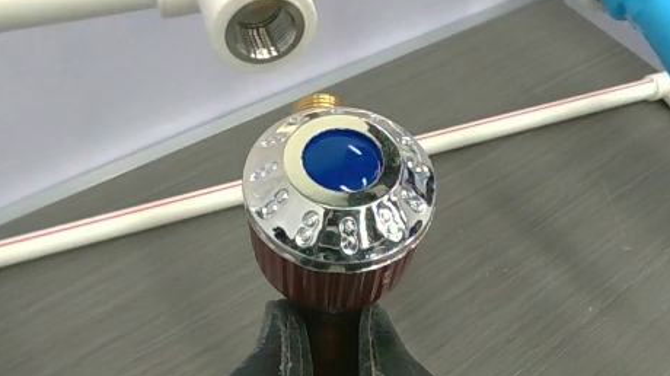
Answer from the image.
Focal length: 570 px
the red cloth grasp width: Not in this picture
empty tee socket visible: Yep
